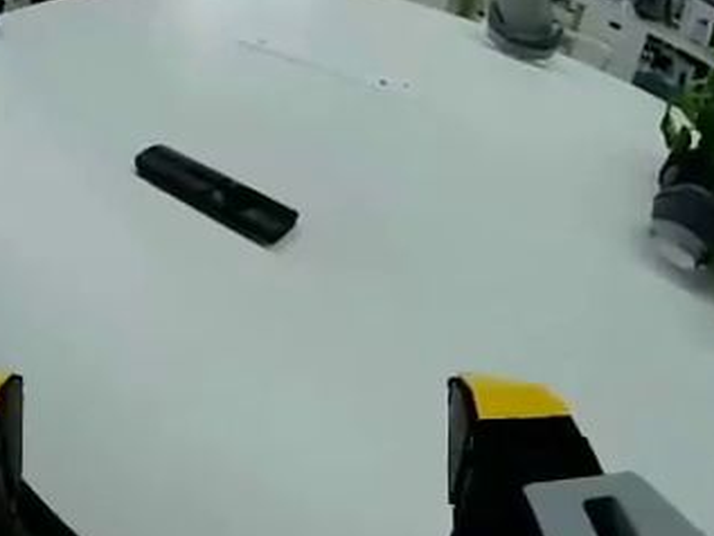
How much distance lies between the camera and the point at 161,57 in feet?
1.801

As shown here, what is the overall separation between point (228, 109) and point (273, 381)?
331 millimetres

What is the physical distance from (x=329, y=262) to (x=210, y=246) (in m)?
0.088

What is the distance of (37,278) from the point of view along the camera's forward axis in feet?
0.877

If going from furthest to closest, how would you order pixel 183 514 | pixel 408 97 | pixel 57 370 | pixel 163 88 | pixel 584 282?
pixel 408 97
pixel 163 88
pixel 584 282
pixel 57 370
pixel 183 514

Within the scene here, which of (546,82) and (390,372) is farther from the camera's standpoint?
(546,82)

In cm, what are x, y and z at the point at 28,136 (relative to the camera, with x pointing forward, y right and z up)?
(37.1, -32.1, 12.1)

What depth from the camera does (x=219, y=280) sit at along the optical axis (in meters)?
0.312

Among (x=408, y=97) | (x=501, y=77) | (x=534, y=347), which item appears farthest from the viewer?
(x=501, y=77)

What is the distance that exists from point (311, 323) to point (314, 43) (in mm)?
537

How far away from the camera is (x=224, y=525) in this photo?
203 millimetres

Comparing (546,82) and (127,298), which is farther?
(546,82)

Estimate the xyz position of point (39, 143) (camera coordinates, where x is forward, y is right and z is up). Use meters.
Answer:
(0.367, -0.302, 0.112)

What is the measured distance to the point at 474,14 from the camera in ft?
8.675

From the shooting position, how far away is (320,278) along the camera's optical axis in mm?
336

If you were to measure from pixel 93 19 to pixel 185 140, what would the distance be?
0.461 m

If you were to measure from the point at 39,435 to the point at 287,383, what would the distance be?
0.142 meters

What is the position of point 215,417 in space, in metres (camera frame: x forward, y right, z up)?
(0.243, -0.072, -0.084)

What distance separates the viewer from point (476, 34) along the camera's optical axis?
0.912m

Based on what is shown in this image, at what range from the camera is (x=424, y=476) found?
247mm

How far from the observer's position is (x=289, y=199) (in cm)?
38.9

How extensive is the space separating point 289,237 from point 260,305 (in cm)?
7.1

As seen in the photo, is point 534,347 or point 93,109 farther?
point 93,109
